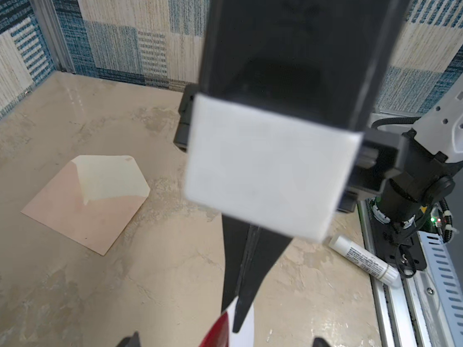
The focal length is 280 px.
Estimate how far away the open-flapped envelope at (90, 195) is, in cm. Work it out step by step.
Physical span ≈ 16.6 cm
Opposite edges: (62, 234), (121, 155)
Span in pixels = √((121 − 62)² + (234 − 155)²) = 99 px
Distance = focal length × physical span / span in pixels = 280 × 16.6 / 99 = 46.9 cm
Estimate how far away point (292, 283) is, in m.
0.40
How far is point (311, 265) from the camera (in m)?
0.42
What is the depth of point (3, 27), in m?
0.58
